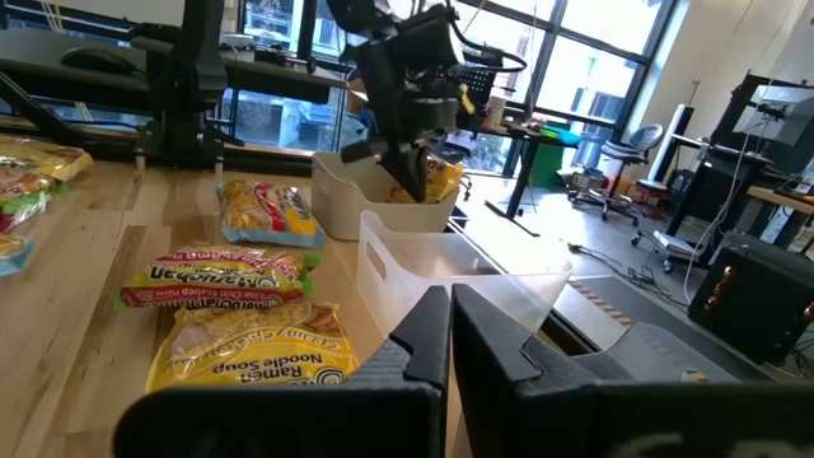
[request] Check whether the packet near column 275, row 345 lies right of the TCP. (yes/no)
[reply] No.
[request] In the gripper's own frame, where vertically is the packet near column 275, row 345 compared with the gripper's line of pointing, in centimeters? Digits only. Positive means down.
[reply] 12.2
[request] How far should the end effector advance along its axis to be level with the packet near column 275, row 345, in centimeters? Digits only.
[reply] 14.8
